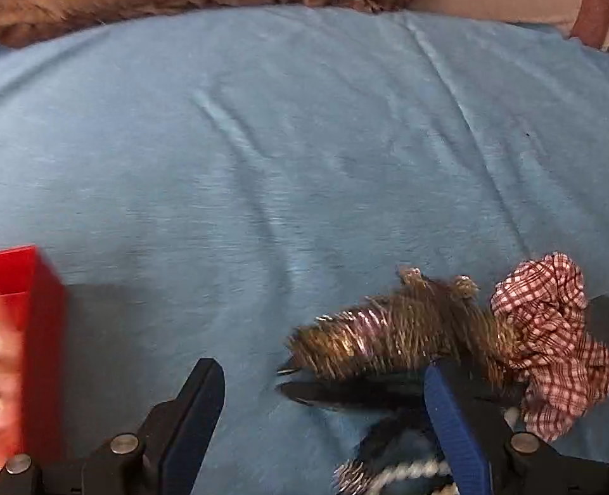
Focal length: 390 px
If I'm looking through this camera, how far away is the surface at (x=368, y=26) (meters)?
0.321 m
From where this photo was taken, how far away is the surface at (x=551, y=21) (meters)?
0.393 m
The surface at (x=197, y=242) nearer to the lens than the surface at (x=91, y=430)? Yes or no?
no
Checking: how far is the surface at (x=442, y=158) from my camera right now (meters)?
0.229 m
